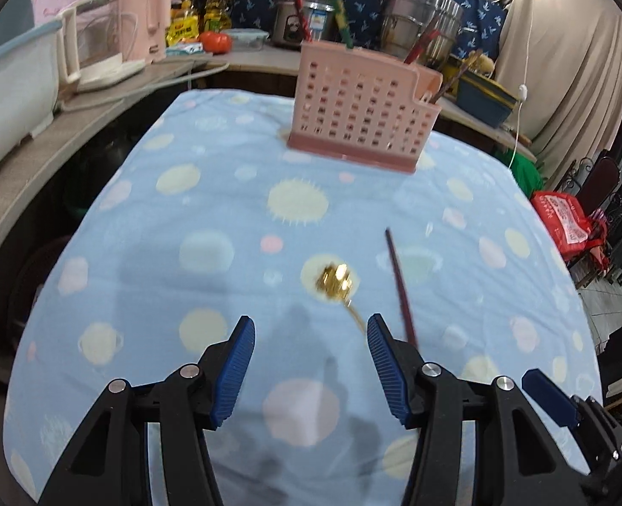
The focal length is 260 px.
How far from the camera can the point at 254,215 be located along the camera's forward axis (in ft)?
0.793

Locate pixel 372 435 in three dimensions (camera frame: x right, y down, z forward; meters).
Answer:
(0.040, 0.120, 0.138)

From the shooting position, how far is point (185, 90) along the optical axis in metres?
0.528

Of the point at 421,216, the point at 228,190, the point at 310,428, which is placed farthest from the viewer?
the point at 421,216

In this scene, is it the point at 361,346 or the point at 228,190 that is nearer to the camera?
the point at 361,346

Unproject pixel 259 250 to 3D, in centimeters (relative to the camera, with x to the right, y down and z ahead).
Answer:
(-4.3, -0.2, 21.8)

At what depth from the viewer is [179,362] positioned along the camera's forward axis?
149 millimetres

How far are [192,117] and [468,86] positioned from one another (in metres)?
0.780

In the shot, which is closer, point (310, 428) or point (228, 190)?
point (310, 428)

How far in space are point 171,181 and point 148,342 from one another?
0.599 feet

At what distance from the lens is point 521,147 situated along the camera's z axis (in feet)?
2.051

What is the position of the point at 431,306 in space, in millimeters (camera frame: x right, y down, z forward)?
(105, 46, 208)

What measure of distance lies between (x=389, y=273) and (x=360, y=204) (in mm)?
88

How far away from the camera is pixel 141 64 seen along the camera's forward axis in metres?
0.353

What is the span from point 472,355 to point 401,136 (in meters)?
0.267

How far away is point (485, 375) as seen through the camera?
0.171 m

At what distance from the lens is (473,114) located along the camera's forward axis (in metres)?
0.637

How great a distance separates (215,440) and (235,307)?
96mm

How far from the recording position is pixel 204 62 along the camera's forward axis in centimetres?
47.1

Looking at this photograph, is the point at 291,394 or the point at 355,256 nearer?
the point at 291,394

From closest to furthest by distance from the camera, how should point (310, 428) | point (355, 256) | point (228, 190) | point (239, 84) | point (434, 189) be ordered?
1. point (310, 428)
2. point (355, 256)
3. point (228, 190)
4. point (434, 189)
5. point (239, 84)

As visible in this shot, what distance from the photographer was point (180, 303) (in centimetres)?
17.5

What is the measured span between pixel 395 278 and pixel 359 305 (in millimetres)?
46
